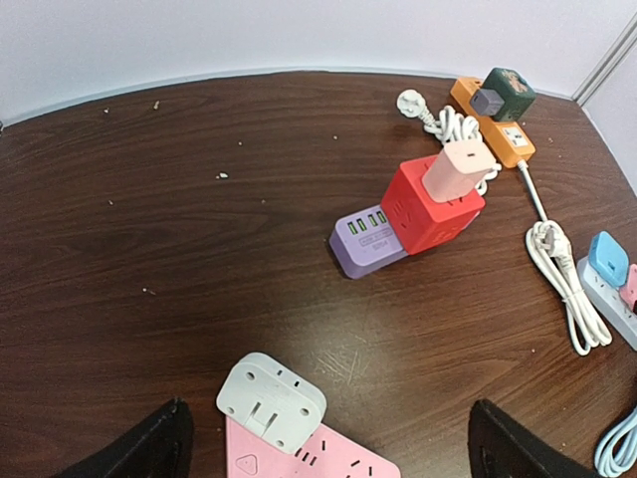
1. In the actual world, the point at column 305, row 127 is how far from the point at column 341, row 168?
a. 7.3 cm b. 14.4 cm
a
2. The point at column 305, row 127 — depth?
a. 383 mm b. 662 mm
a
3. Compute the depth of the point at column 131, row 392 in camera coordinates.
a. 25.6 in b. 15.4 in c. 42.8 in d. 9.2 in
d
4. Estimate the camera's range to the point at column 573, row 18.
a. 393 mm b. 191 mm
a
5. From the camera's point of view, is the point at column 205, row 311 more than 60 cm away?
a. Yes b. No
b
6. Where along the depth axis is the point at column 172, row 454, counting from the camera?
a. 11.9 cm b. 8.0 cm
b
